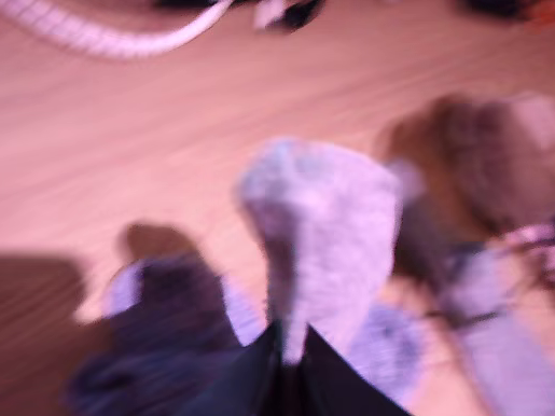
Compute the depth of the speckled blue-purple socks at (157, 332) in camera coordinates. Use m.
0.291 m

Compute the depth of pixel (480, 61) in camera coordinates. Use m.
0.531 m

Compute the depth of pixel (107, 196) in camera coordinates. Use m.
0.321 m

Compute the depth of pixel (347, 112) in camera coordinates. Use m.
0.432 m

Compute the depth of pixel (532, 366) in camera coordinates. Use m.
0.387 m

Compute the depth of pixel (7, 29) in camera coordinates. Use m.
0.346 m

